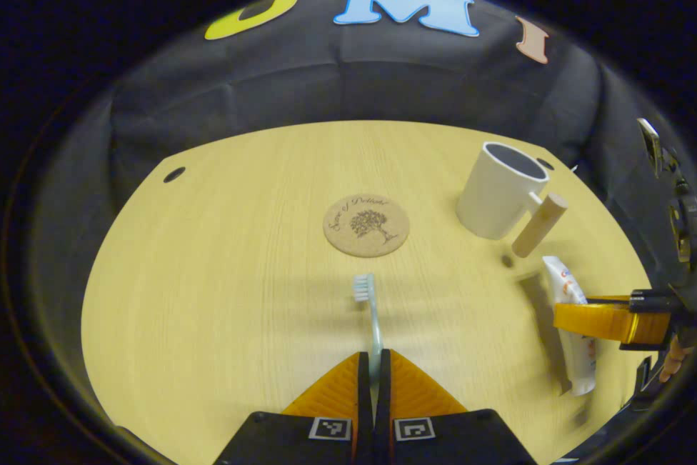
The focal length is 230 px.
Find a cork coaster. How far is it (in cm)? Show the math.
Position in the image: (365, 222)
Opposite edges: (323, 225), (409, 225)
Span in pixels = 409 - 323 = 86 px
True span ≈ 9.2 cm
Distance from the camera = focal length * true span / span in pixels = 230 * 9.2 / 86 = 24.6 cm
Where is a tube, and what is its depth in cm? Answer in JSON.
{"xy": [565, 283], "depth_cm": 13.8}
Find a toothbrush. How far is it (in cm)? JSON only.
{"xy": [363, 284], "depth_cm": 17.4}
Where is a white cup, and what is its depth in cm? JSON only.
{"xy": [508, 177], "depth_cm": 16.4}
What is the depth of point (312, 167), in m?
0.299
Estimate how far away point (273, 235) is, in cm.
22.6
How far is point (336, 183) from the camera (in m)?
0.278
